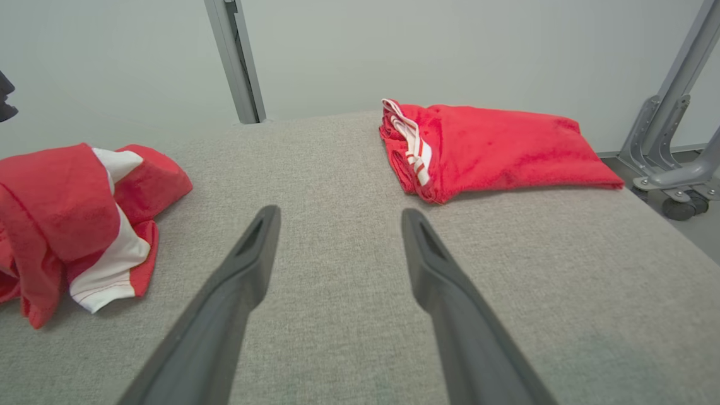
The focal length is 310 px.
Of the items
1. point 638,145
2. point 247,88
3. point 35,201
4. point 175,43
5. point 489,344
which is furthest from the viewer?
point 638,145

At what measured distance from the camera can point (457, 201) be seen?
0.875 feet

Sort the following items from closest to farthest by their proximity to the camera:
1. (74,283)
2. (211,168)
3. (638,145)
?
(74,283)
(211,168)
(638,145)

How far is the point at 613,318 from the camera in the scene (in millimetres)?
190

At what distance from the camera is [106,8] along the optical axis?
0.524m

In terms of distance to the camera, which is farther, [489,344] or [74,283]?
[74,283]

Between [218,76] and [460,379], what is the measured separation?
0.714 metres

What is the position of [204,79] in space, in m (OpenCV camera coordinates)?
(-0.328, -0.260, 0.626)

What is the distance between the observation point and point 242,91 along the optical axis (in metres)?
0.657

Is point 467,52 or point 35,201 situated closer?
point 35,201

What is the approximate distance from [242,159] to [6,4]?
2.071 feet

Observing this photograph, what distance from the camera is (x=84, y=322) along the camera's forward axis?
0.606 ft

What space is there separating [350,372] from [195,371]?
129mm

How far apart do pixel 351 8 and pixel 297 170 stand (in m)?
0.447

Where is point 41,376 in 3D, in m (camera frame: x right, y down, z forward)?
(-0.184, 0.102, 0.161)

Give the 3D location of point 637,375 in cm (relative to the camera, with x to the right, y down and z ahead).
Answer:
(14.8, 9.3, 16.5)

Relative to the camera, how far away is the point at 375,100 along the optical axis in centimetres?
71.0

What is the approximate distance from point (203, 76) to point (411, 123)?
519mm

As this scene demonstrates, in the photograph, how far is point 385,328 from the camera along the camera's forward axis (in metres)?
0.185

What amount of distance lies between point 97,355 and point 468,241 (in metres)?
0.252

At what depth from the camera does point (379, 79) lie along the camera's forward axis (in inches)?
26.81

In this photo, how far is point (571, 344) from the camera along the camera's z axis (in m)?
0.178

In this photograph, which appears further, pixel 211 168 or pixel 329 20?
pixel 329 20
